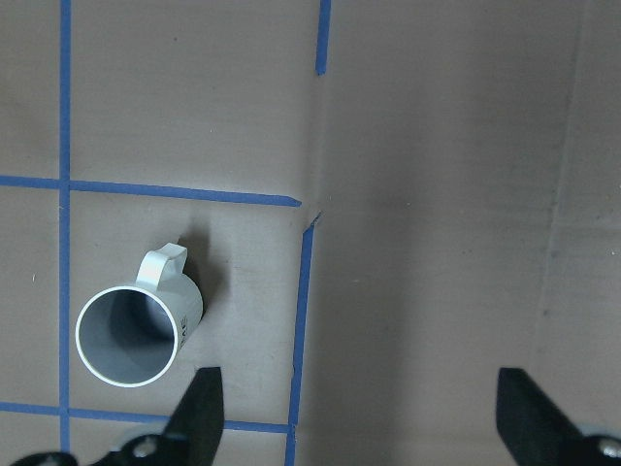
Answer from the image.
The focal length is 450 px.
Q: Give me the depth of the surface at <222, 317>. Measure in mm. Number only.
A: 454
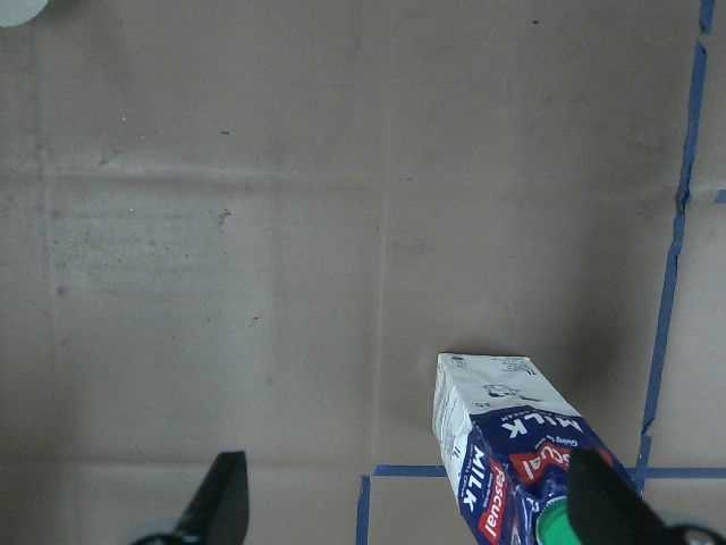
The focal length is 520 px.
Q: Give me the depth of the surface at <655, 303>. Measure in mm. Number only.
A: 424
